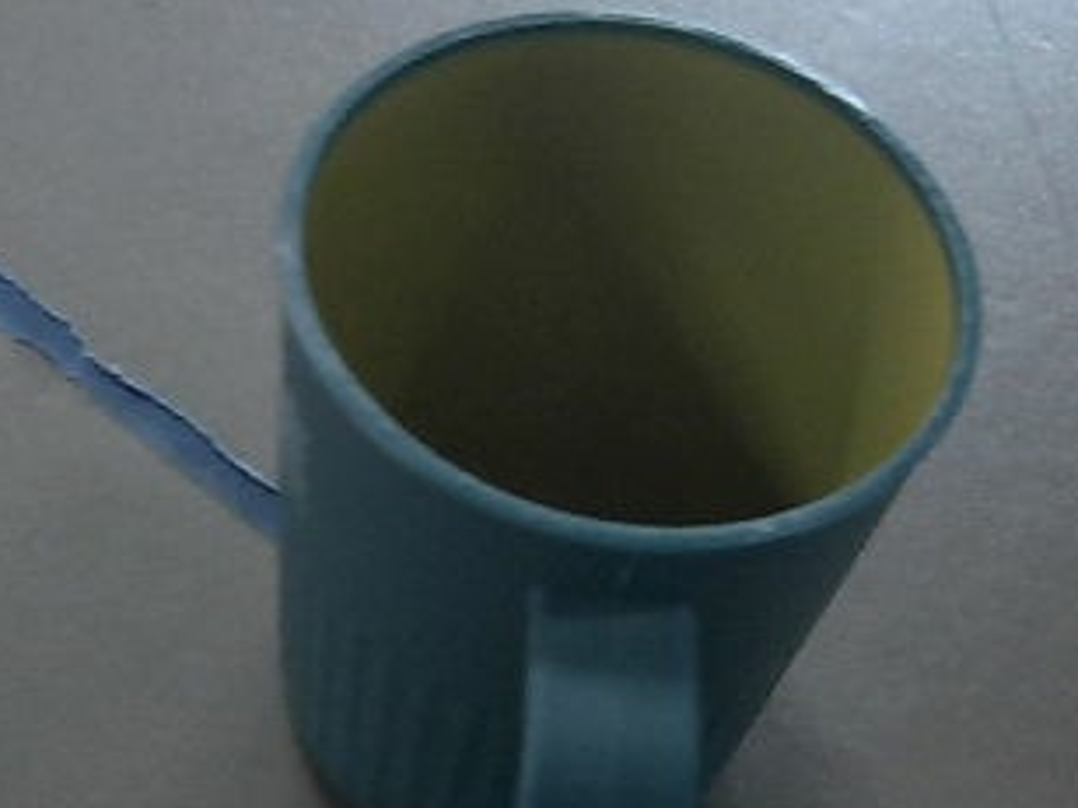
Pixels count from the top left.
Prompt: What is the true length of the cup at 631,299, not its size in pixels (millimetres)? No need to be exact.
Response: 120

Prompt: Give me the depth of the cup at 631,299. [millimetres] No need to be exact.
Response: 242

